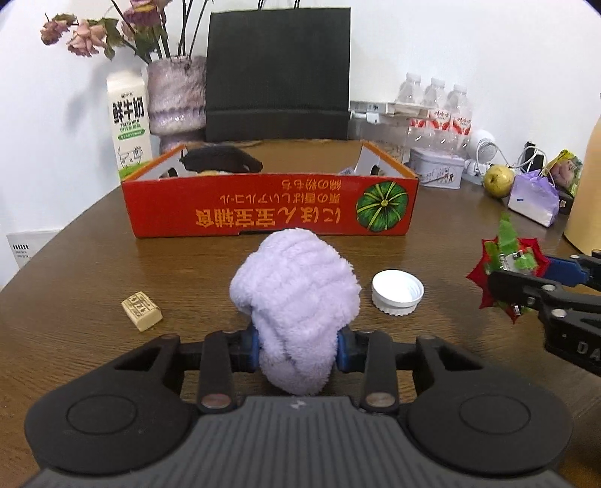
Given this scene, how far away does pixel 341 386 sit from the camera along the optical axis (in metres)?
0.147

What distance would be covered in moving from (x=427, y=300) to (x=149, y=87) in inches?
21.28

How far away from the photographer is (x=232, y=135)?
456 mm

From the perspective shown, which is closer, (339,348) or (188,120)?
(339,348)

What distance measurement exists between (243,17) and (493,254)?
505 mm

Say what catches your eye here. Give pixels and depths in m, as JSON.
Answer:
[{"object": "small tan eraser-like block", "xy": [142, 312], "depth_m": 0.177}, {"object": "white bottle cap", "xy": [398, 293], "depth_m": 0.197}, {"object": "milk carton", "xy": [128, 124], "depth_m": 0.388}, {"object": "black paper bag", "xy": [278, 75], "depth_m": 0.409}, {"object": "red cardboard box", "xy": [271, 205], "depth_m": 0.279}]

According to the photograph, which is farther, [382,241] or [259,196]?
[382,241]

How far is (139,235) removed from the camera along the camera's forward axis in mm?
290

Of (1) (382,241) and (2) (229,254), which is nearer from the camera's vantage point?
(2) (229,254)

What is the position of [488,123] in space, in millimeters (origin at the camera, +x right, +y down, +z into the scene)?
(479, -322, 538)

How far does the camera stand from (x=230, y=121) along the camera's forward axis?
0.446 metres

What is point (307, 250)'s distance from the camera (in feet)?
0.433

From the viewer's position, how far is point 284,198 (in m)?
0.276

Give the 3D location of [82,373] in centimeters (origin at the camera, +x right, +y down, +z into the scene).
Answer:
(-14.8, 8.4, 13.5)

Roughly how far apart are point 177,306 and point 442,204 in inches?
16.02

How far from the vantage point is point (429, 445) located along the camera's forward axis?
4.2 centimetres

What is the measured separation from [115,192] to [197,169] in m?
0.288

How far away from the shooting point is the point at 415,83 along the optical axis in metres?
0.478
